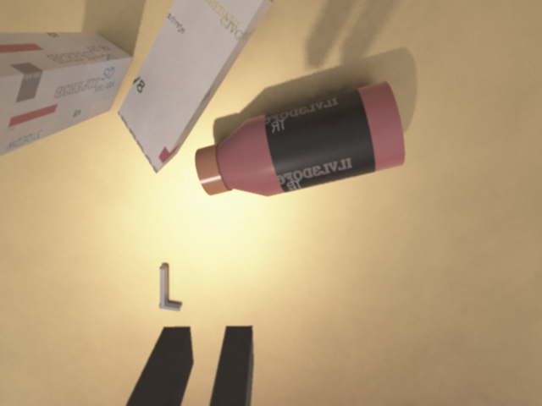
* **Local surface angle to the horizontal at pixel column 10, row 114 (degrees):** 90°
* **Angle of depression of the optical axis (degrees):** 64°
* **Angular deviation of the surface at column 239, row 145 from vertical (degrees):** 40°
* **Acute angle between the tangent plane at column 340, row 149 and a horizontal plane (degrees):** 2°
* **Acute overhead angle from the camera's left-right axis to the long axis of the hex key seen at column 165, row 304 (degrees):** 83°
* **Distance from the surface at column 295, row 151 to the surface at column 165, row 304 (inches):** 7.2 inches
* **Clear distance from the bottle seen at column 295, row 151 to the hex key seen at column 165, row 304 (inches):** 3.5 inches
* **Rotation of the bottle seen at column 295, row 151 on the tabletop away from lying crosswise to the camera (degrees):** 16°
